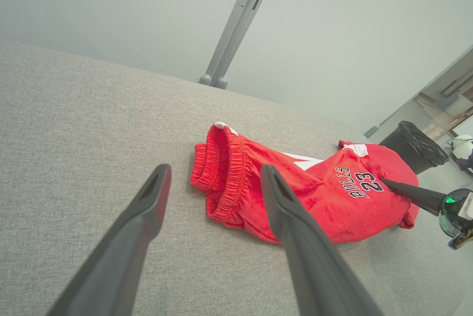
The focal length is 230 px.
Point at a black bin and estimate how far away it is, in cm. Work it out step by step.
Pixel: (415, 147)
Opposite edges: (393, 131), (434, 166)
Span in pixels = √((434 − 393)² + (166 − 131)²) = 54 px
Physical span ≈ 25.0 cm
Distance = focal length × physical span ÷ span in pixels = 230 × 25.0 ÷ 54 = 106.5 cm
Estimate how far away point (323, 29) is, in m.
0.729
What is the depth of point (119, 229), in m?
0.070
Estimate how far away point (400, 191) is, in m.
0.316
